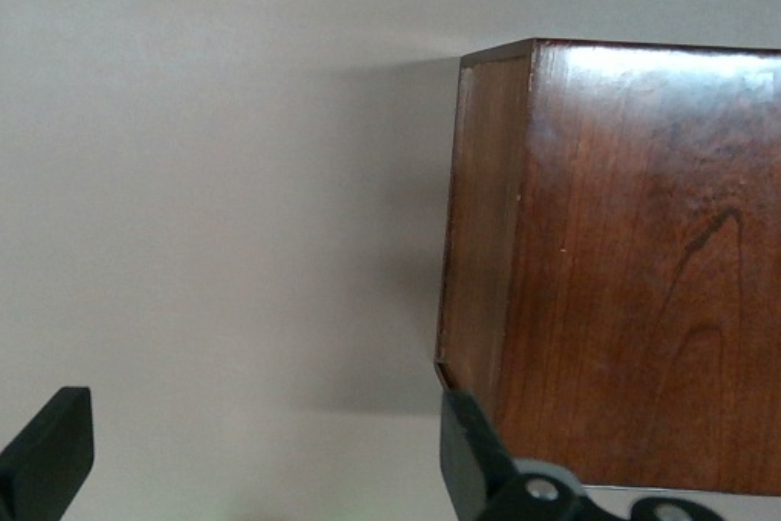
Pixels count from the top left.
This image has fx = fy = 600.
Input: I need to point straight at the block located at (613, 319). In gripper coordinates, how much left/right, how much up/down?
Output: right: 24.3 centimeters and down: 5.5 centimeters
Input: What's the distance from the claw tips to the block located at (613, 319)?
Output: ~37.3 centimeters
